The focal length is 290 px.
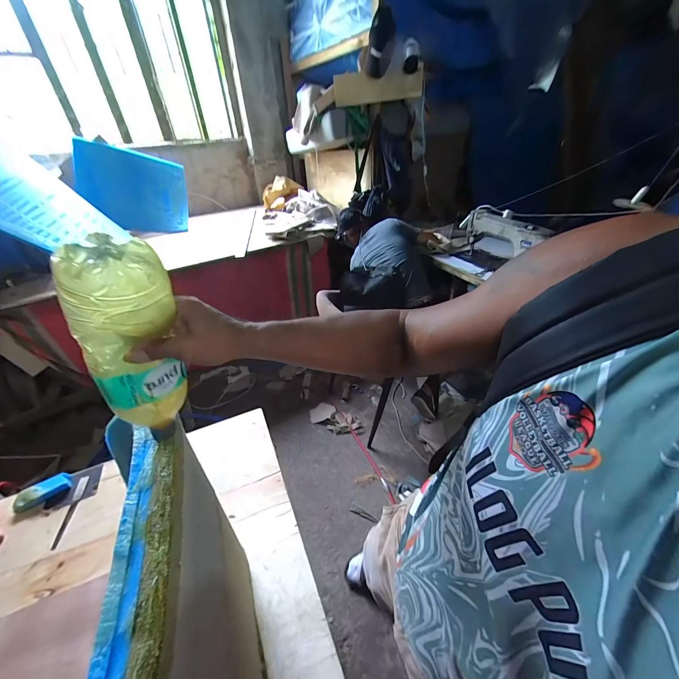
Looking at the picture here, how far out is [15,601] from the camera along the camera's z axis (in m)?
0.70

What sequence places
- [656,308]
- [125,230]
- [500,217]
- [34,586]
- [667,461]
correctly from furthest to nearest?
[125,230] → [500,217] → [34,586] → [656,308] → [667,461]

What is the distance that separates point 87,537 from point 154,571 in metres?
0.82

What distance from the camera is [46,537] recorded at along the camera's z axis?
0.82 meters

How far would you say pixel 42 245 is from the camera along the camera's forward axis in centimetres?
154.6

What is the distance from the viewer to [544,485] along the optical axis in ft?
0.64

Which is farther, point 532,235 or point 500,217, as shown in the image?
point 500,217

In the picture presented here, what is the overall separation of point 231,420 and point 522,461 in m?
1.08

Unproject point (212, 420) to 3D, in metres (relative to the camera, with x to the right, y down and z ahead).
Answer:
(-0.791, 0.503, 1.842)

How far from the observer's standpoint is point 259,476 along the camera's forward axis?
0.93 meters

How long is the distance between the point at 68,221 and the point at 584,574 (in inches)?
98.24

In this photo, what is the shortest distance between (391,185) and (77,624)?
7.426 feet

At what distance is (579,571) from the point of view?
0.581ft

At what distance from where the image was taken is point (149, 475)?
1.152 feet

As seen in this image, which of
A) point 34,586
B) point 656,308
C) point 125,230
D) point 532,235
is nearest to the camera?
point 656,308

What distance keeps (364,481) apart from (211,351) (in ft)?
4.33

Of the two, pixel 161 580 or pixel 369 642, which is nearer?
pixel 161 580

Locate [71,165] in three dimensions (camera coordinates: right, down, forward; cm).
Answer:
(-173.8, -113.3, 191.5)

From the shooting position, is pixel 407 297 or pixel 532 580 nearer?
pixel 532 580

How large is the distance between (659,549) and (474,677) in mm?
219

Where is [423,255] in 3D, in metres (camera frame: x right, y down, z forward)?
(0.463, -0.463, 1.618)

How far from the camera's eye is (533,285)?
0.734ft

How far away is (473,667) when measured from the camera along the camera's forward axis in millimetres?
253
